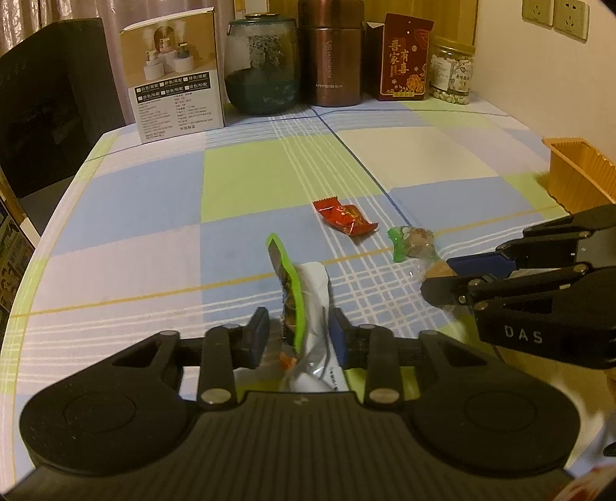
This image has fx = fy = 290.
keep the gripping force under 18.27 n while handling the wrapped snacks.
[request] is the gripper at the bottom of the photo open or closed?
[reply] open
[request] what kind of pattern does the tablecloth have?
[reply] coloured checks with thin lines
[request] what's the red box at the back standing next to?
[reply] it's between a dark brown metallic canister and a small jar with a gold lid.
[request] From this vantage point, how far off is the thing seen at x=451, y=73 in cm? Roughly is fine. Just the number.
[reply] 45
[request] Depth to the red box seen at x=404, y=58, please. Use cm. Roughly is fine. Just the number.
[reply] 41
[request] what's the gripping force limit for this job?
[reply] 18.27 n
[request] Length of the red candy seen at x=345, y=218 in cm? Roughly is fine. Just the number.
[reply] 6
[request] How far away does the red candy seen at x=345, y=218 sit from the point where this was shot in cm? Roughly is fine. Just the number.
[reply] 23
